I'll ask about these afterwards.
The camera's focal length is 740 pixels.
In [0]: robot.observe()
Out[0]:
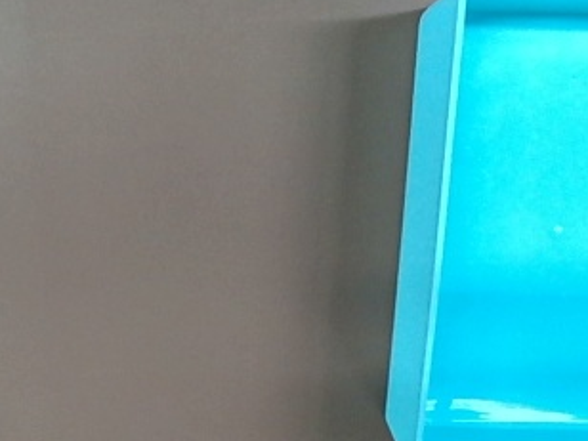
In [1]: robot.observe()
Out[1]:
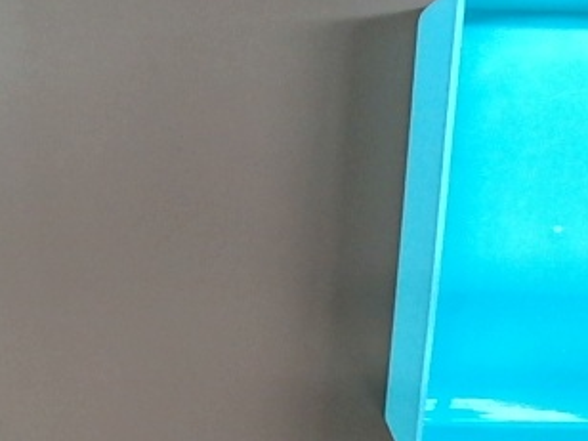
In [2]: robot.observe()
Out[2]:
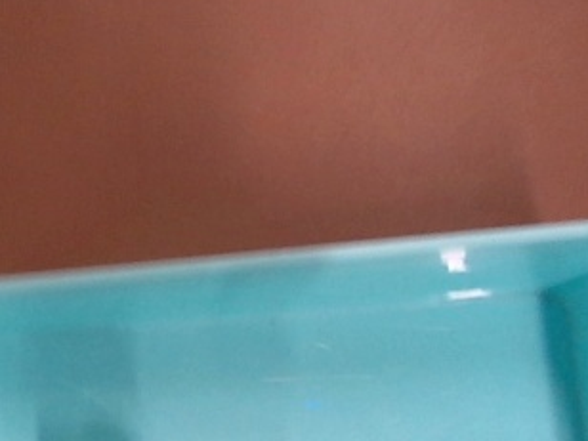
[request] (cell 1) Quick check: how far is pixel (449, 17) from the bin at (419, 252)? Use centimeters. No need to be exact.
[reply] Somewhere around 14 centimeters.
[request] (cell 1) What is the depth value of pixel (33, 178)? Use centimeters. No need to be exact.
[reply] That's 48 centimeters.
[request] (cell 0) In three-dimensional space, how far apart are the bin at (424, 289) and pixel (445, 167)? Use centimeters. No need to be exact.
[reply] Around 8 centimeters, point to point.
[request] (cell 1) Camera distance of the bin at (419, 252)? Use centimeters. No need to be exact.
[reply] Somewhere near 47 centimeters.
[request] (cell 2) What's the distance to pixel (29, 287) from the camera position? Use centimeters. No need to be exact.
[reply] Roughly 25 centimeters.
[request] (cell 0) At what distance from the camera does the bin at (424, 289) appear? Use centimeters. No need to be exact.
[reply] Close to 47 centimeters.
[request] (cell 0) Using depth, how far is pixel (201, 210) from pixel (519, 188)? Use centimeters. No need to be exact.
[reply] Somewhere around 22 centimeters.
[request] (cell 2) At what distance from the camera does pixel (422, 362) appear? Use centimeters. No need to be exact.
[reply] That's 32 centimeters.
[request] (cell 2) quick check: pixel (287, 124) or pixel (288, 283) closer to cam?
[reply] Pixel (288, 283) is in front.
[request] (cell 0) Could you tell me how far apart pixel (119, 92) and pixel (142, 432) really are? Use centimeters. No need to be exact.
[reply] About 24 centimeters.
